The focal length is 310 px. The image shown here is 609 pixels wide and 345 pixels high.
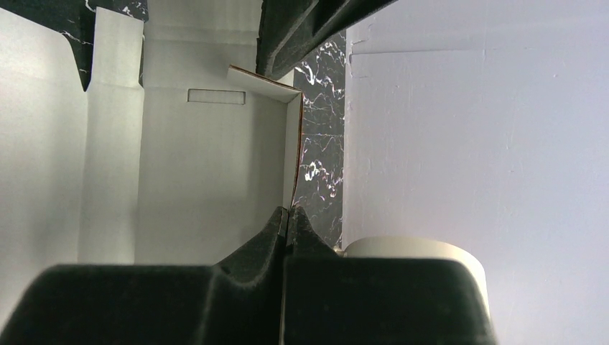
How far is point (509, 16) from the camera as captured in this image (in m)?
0.492

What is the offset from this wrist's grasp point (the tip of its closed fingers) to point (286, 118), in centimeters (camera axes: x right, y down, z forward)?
(-0.2, -4.8, 1.4)

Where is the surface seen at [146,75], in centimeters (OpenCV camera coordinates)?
(-8.4, -5.3, 16.3)

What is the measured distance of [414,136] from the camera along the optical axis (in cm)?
56.8

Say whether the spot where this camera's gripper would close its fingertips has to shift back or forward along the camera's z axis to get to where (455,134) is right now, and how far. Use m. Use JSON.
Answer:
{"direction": "forward", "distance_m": 0.391}

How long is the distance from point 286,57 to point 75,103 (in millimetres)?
98

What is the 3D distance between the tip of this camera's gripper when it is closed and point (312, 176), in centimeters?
29.4

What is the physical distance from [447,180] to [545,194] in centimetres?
14.7

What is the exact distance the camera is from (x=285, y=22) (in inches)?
4.15

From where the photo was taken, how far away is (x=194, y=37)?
0.531ft

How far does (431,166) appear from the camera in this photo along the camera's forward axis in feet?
1.842

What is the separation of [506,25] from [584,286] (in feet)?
1.432

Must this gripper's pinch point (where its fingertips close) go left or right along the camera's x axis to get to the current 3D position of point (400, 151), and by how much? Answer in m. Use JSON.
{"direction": "right", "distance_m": 0.185}

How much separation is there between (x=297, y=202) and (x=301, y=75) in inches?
6.25

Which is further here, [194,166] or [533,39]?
[533,39]

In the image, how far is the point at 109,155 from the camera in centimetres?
15.4

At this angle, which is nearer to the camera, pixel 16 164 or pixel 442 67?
pixel 16 164

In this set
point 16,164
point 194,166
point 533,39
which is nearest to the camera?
point 16,164

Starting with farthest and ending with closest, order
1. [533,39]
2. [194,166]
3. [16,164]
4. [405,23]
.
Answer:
1. [405,23]
2. [533,39]
3. [194,166]
4. [16,164]

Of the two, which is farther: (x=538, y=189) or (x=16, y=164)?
(x=538, y=189)

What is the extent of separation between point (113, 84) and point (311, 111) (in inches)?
11.46

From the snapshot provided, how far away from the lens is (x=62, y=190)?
0.447 ft

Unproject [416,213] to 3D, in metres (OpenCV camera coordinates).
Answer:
(0.208, 0.070, 0.581)

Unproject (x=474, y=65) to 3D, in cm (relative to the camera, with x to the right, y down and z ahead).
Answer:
(28.4, -18.6, 51.8)

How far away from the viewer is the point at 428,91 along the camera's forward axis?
55.1 cm

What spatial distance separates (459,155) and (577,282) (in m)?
0.271

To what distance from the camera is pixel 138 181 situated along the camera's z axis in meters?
0.162
